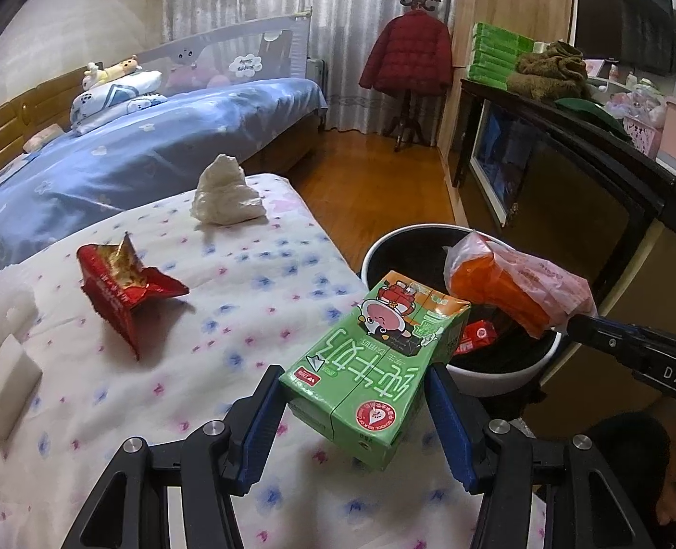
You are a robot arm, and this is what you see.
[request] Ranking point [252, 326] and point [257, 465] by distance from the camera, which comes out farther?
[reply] Probably point [252, 326].
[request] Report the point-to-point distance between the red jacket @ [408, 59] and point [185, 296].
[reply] Around 2.103 meters, point to point.
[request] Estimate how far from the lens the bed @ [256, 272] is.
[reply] About 0.227 meters from the camera.
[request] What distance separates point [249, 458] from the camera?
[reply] Somewhere near 0.066 meters.
